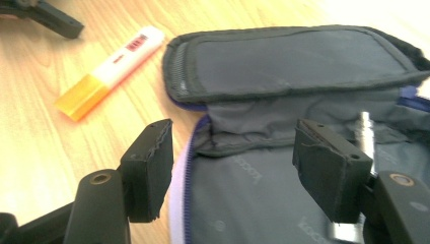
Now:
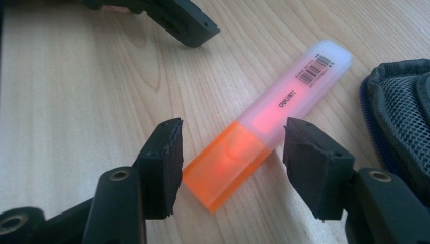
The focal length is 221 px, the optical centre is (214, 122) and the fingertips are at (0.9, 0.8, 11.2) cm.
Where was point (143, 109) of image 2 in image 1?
[38, 78]
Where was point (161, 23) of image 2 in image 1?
[41, 24]
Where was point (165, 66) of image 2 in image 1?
[54, 52]
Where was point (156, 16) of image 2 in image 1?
[36, 19]
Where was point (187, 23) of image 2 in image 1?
[57, 23]
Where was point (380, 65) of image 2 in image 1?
[178, 36]
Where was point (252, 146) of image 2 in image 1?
[95, 84]
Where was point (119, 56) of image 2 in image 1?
[20, 49]
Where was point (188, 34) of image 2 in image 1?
[60, 29]
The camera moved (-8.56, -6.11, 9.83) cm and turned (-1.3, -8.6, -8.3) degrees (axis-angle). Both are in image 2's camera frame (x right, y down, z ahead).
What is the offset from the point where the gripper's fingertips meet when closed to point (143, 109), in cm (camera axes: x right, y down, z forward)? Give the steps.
Match in image 1: (38, 78)
Lens distortion: small
Without the rotation = (38, 78) rotated by (1.3, 8.6, 8.3) degrees = (93, 57)
Parallax in y = 57 - 109 = -52 px
Pixels from centre = 57 - 122 = -65 px
Depth = (focal length * move down - pixels from centre * move ahead) / parallax = (221 * (-6.11) - (-65) * 9.83) / (-52) = (-1350.31 - (-638.95)) / (-52) = -711.36 / (-52) = 13.7 cm
Right of the camera = (x - centre x) * depth / focal length = (143 - 214) * 13.7 / 221 = -4.4 cm
Down from the camera = (y - centre y) * depth / focal length = (109 - 122) * 13.7 / 221 = -0.8 cm
From the fingertips = (right, down, depth) - fingertips = (-4.4, -0.8, 13.7) - (0.9, 0.8, 11.2) = (-5.3, -1.6, 2.5) cm
Would the fingertips close on that exact spot? no
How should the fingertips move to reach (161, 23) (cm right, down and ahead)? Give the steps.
Match in image 1: (41, 24)
Lens distortion: small
Without the rotation = (41, 24) rotated by (1.3, 8.6, 8.3) degrees = (102, 7)
Parallax in x = 102 - 161 = -59 px
Pixels from centre = 102 - 214 = -112 px
Depth = (focal length * move right - pixels from centre * move ahead) / parallax = (221 * (-8.56) - (-112) * 9.83) / (-59) = (-1891.76 - (-1100.96)) / (-59) = -790.8 / (-59) = 13.4 cm
Right of the camera = (x - centre x) * depth / focal length = (161 - 214) * 13.4 / 221 = -3.2 cm
Down from the camera = (y - centre y) * depth / focal length = (23 - 122) * 13.4 / 221 = -6.0 cm
From the fingertips = (right, down, depth) - fingertips = (-3.2, -6.0, 13.4) - (0.9, 0.8, 11.2) = (-4.1, -6.8, 2.2) cm
Would the fingertips close on that exact spot? no
